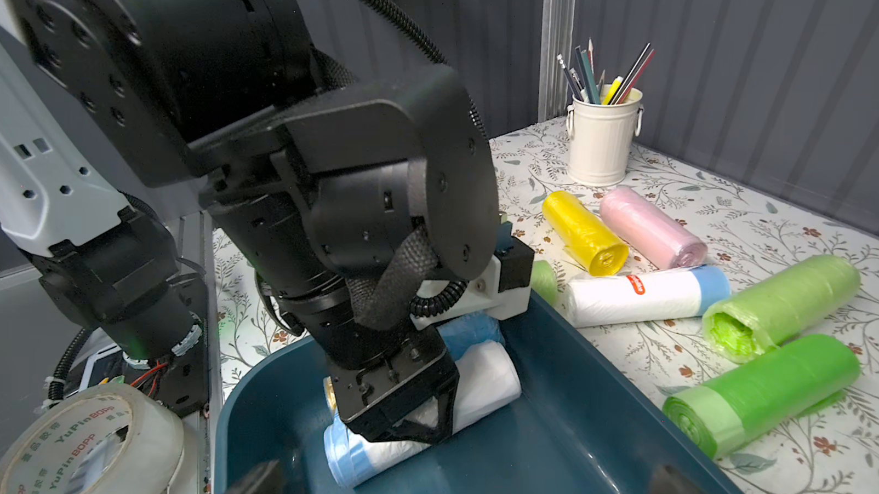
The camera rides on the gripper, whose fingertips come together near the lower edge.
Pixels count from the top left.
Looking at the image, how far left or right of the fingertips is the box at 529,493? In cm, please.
4.1 cm to the right
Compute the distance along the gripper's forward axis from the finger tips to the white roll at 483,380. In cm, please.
15.7 cm
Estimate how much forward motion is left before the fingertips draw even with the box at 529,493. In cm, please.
10.8 cm
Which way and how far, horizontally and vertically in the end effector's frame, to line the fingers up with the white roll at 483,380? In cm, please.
0.9 cm to the right / 10.5 cm down
